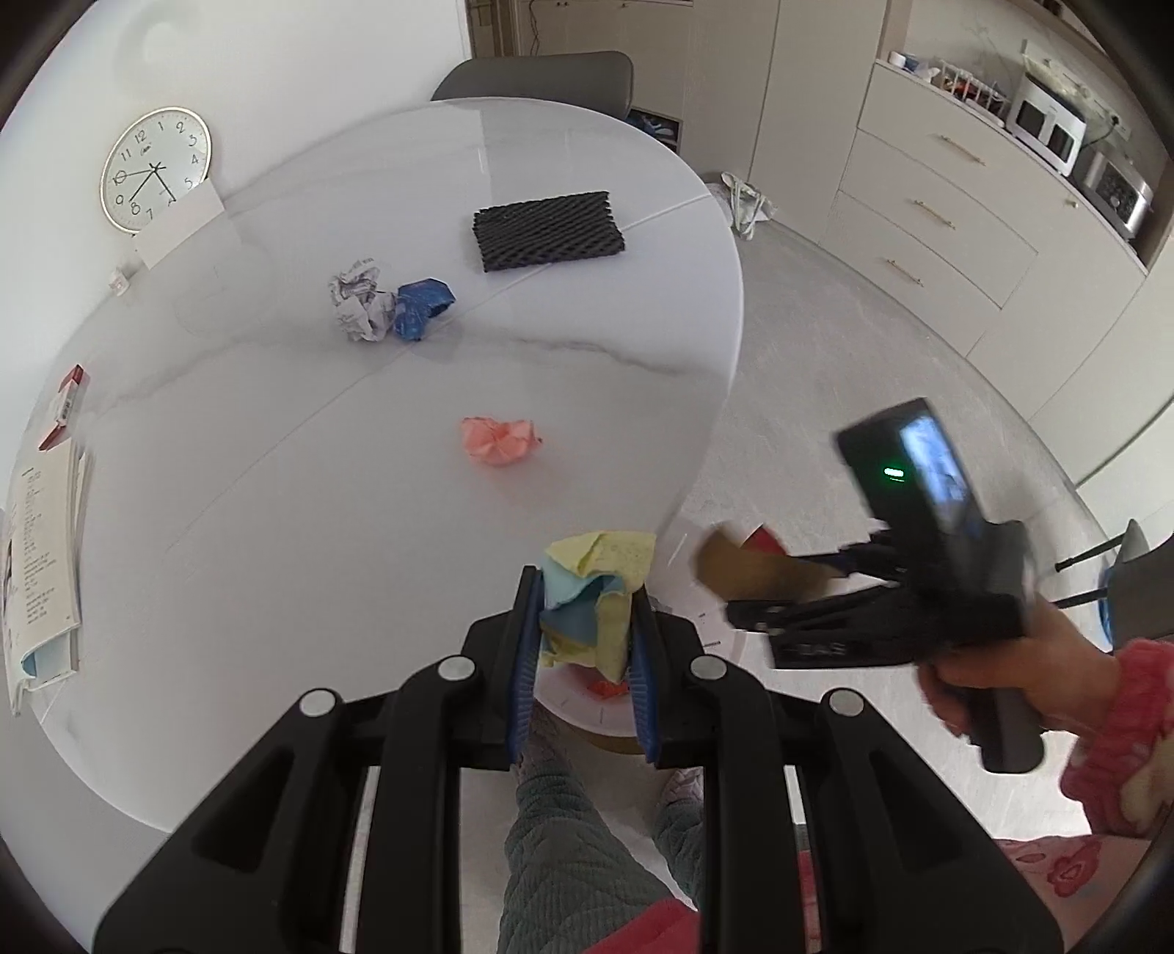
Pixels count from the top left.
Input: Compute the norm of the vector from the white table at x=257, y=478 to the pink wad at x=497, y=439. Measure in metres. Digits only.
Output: 0.187
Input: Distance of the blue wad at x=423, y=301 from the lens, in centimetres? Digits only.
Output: 29.1
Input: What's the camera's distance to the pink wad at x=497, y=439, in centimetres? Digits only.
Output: 25.5
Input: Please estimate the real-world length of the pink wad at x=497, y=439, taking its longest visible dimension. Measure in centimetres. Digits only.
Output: 4.4
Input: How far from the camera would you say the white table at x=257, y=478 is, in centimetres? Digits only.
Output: 26.8
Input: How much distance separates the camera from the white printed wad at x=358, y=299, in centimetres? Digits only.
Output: 29.2
